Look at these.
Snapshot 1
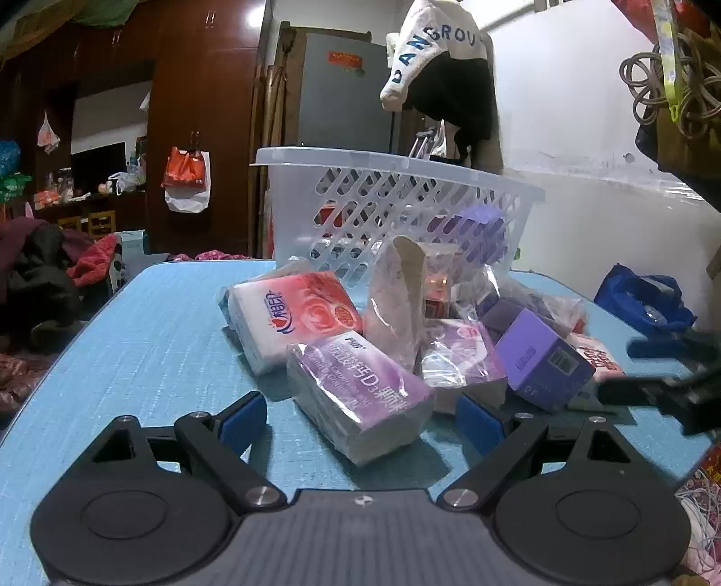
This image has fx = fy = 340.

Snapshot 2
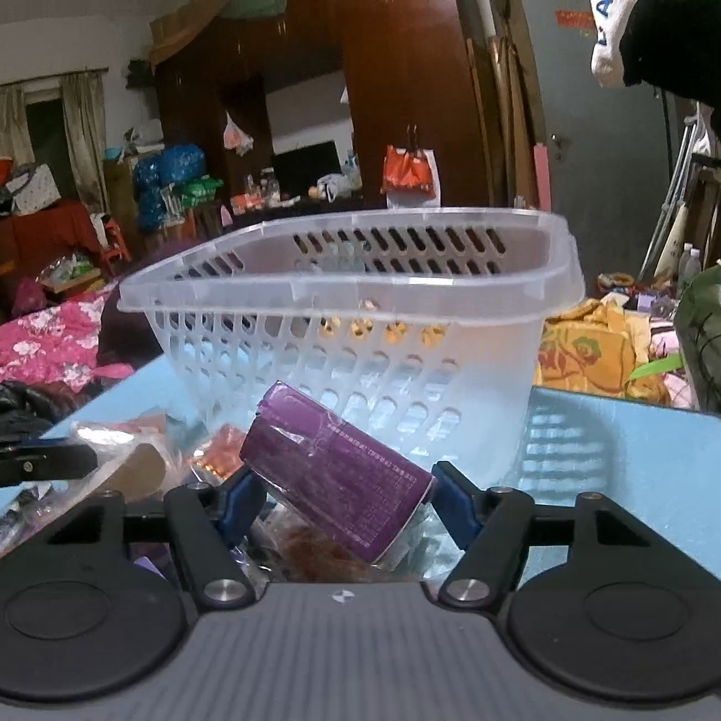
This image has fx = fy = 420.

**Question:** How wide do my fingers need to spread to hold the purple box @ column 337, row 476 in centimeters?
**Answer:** 3.1 cm

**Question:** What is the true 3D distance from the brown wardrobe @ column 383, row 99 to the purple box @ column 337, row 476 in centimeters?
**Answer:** 243.0 cm

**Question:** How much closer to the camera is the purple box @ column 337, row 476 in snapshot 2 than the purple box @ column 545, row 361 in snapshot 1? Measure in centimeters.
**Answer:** 2.8 cm

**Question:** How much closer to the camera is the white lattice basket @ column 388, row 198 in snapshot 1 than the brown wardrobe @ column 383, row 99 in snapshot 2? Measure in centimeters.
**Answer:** 171.1 cm

